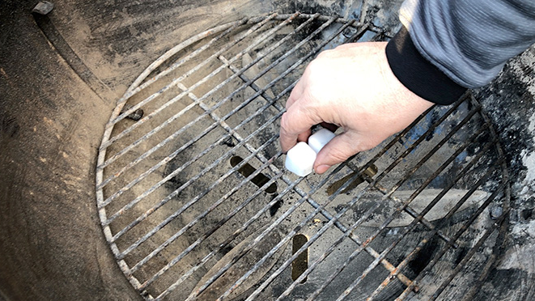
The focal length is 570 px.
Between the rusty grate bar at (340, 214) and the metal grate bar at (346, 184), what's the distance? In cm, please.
That's roughly 3.3 centimetres.
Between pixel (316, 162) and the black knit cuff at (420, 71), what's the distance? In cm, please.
That's roughly 14.2 centimetres.
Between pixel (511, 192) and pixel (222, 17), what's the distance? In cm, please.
That's roughly 42.3 centimetres.
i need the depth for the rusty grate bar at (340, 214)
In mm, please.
626 millimetres from the camera.
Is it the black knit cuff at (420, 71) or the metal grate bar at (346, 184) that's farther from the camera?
Farther: the metal grate bar
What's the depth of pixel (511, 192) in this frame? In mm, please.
Its depth is about 646 millimetres.
